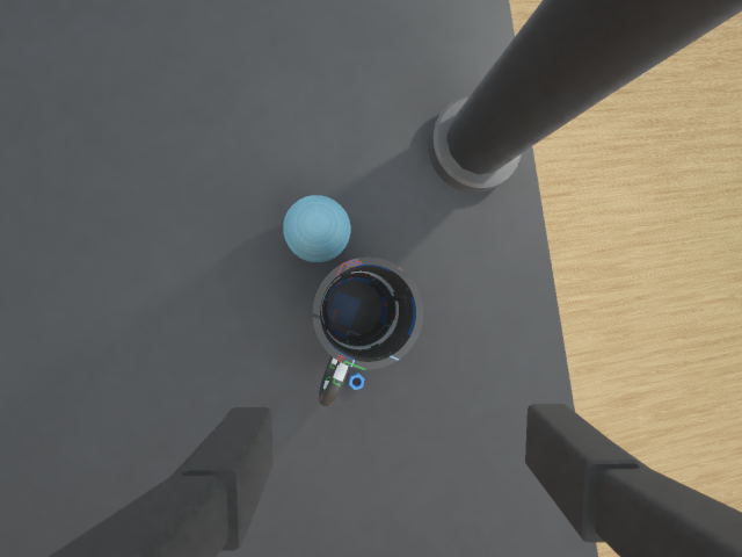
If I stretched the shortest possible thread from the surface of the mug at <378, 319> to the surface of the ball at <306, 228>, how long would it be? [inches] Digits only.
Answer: 0.5
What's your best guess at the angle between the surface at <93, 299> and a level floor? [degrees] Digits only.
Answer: 0
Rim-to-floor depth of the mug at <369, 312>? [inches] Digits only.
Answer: 3.8
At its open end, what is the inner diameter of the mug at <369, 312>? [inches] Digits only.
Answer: 2.6
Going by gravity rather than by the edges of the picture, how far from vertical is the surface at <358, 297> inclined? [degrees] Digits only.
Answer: 90
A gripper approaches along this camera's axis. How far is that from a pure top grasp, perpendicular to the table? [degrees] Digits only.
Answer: 9
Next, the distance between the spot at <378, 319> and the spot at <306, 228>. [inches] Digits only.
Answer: 4.4
